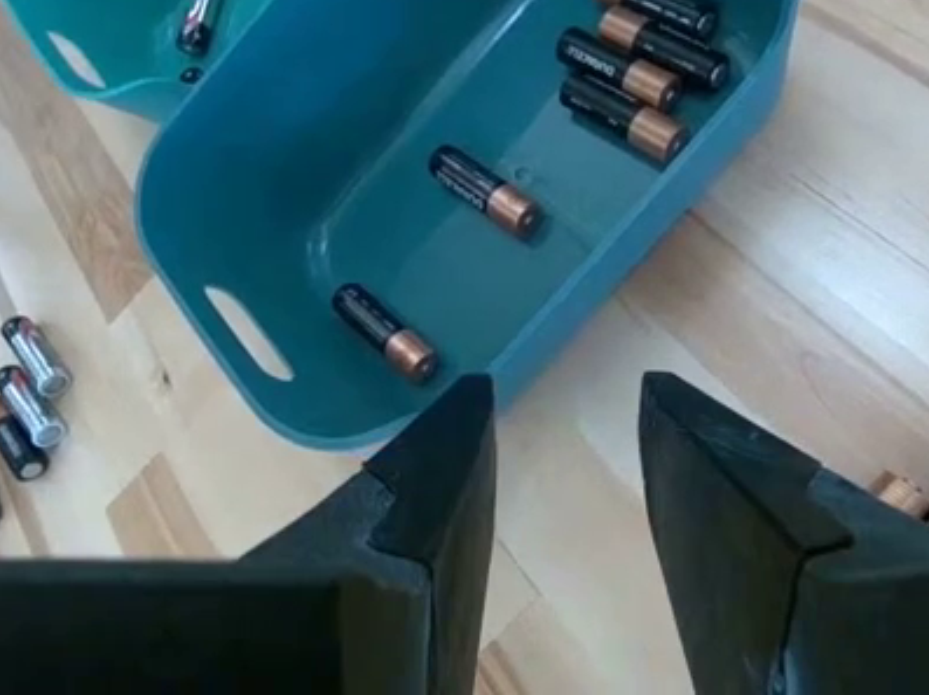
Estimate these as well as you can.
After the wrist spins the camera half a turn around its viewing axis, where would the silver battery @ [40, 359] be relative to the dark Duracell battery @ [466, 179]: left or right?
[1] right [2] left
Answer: [1]
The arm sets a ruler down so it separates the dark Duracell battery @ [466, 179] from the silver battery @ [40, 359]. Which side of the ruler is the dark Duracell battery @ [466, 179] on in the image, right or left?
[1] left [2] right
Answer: [2]
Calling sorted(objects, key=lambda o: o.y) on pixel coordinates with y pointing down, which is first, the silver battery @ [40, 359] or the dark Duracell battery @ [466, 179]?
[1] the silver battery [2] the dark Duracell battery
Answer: [2]
